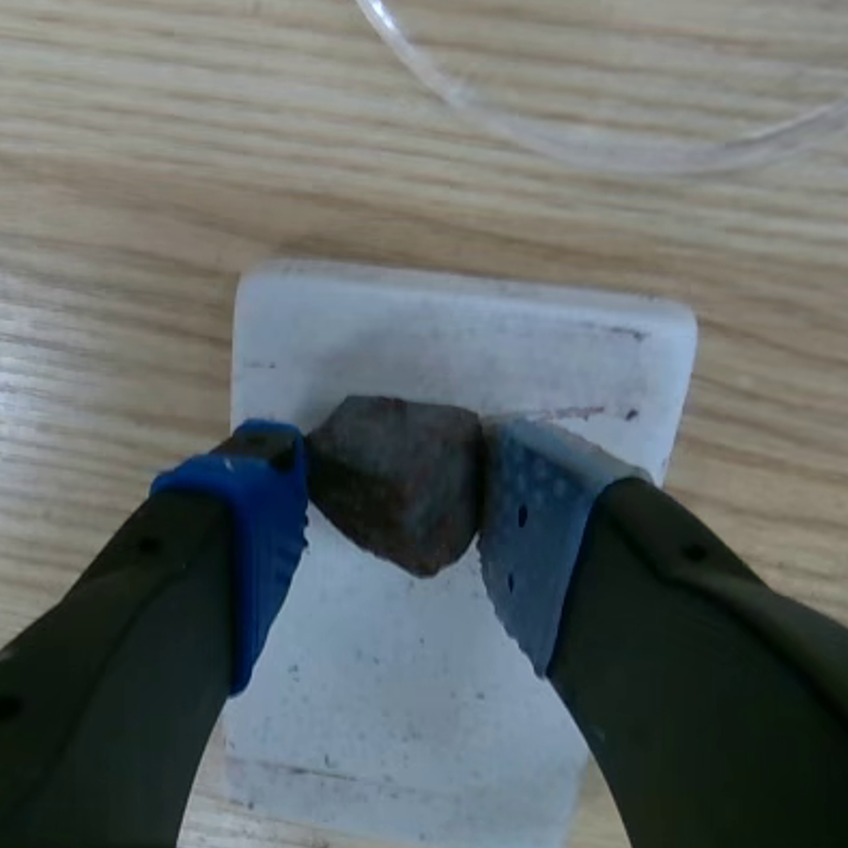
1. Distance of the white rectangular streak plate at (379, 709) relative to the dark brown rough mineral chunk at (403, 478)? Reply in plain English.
4.1cm or so.
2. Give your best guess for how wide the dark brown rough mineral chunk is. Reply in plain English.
2.8cm, roughly.
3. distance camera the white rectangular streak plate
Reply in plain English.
Depth: 14.2cm.
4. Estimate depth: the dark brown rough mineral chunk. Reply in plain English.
That's 12.9cm.
